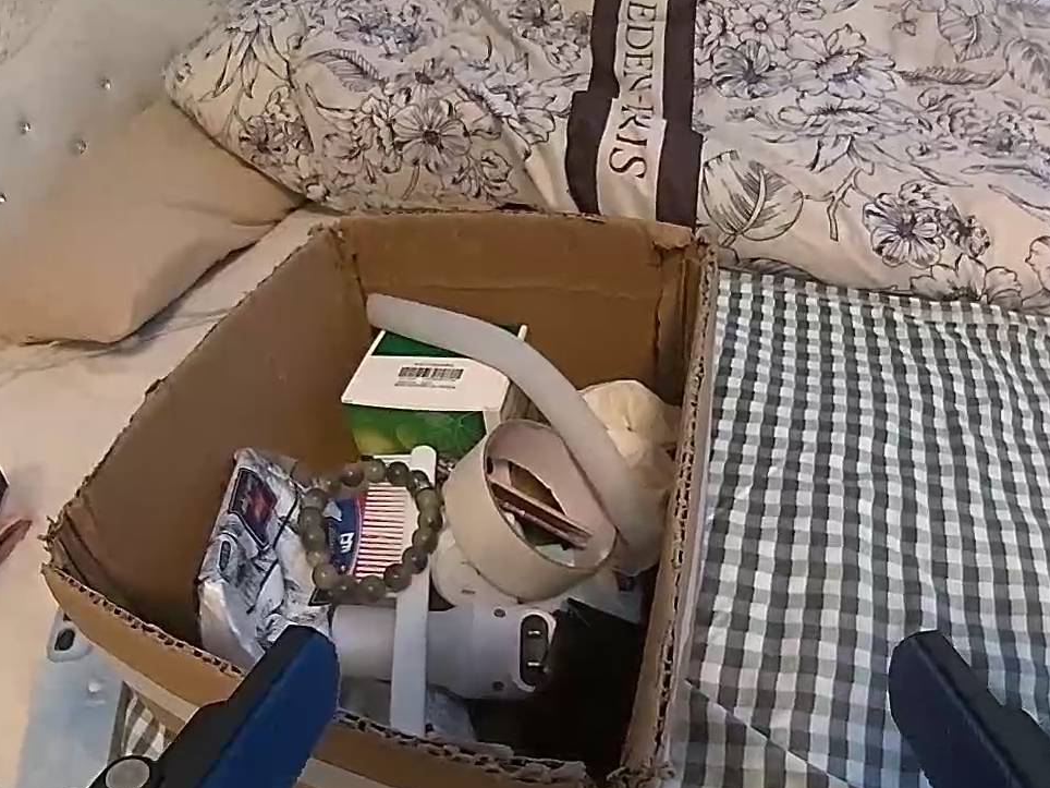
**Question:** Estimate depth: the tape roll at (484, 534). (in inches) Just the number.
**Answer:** 10.9

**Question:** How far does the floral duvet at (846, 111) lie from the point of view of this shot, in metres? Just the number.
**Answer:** 0.634

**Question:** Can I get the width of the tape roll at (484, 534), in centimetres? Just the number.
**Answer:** 6.7

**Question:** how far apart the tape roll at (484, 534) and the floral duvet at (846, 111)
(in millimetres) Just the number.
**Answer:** 616

